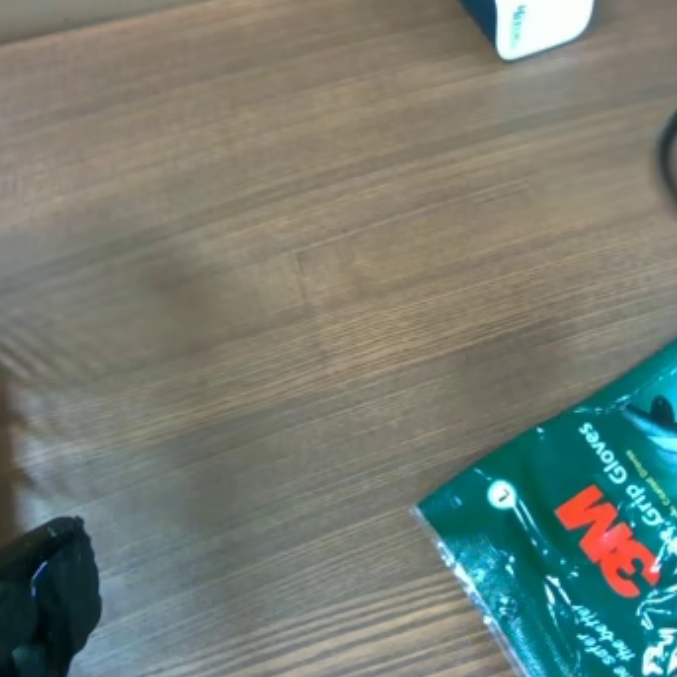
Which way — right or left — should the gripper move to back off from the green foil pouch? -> Left
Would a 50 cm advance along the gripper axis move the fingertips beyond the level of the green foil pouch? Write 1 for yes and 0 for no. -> 1
